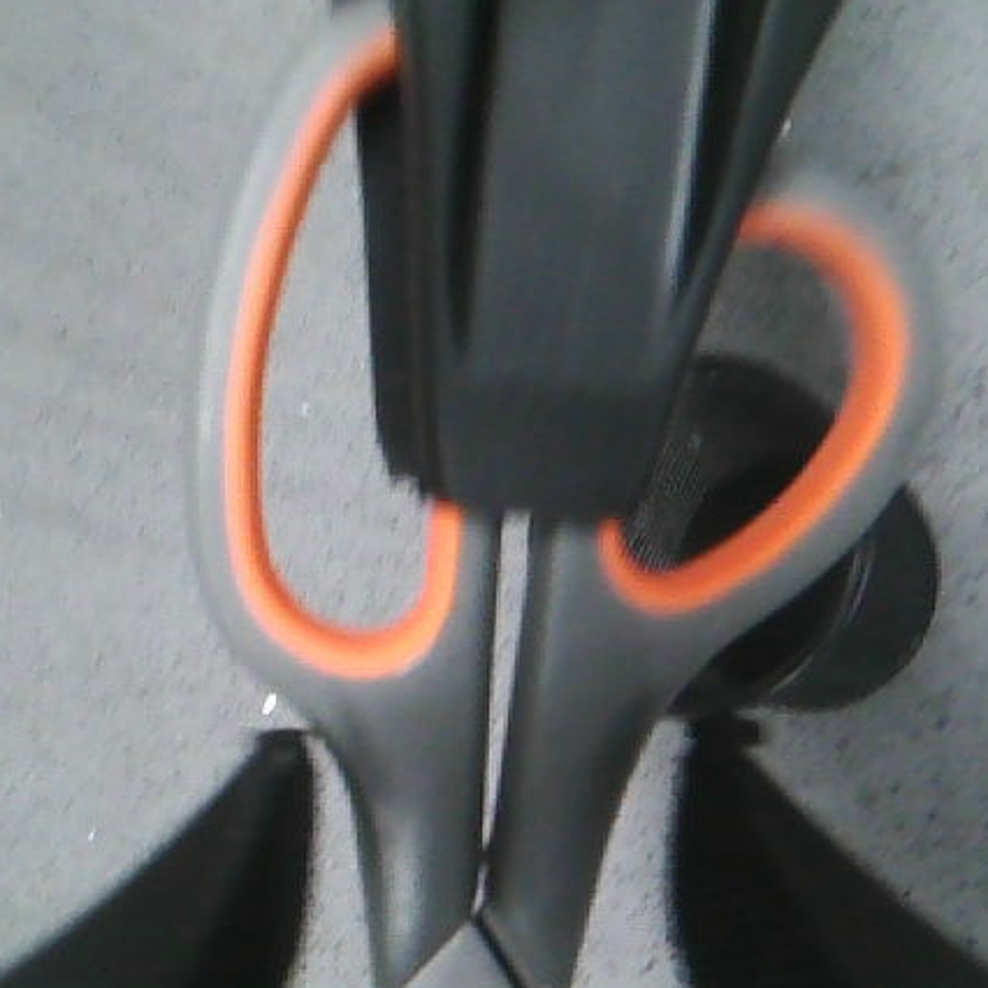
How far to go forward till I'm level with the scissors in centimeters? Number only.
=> 0.9
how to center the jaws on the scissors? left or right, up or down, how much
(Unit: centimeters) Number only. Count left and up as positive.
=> 0.2, -2.1
